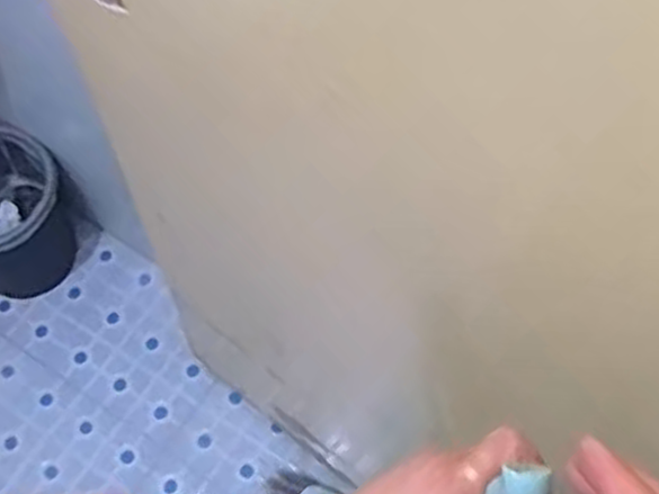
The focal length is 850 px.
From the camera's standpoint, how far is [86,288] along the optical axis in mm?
1479

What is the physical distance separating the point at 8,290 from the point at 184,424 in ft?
1.305

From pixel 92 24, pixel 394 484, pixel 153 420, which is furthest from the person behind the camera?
pixel 153 420

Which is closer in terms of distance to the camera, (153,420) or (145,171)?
(145,171)

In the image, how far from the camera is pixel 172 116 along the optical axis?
2.960 feet

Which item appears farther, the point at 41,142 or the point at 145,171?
the point at 41,142

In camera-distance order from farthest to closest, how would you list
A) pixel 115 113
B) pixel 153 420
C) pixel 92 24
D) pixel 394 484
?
pixel 153 420
pixel 115 113
pixel 92 24
pixel 394 484

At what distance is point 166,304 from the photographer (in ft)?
4.909

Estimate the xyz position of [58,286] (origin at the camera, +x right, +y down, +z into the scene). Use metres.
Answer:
(-0.475, 0.069, 1.476)

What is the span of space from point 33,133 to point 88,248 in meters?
0.231

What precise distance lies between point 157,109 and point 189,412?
661 millimetres

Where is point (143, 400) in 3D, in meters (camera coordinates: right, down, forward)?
(-0.309, 0.255, 1.402)

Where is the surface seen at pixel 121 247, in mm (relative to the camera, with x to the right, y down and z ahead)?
(-375, 0, 1522)

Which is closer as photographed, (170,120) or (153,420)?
(170,120)

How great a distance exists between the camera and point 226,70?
2.912 ft

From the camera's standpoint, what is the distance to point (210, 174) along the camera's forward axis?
98.7 cm

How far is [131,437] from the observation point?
1.383 meters

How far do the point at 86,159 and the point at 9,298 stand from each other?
27.8 cm

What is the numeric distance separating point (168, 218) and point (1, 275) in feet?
2.003

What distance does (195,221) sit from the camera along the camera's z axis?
102.5 cm

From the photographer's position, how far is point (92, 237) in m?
1.501

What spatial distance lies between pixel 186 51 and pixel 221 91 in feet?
0.213

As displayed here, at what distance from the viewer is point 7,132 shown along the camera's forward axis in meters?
1.374
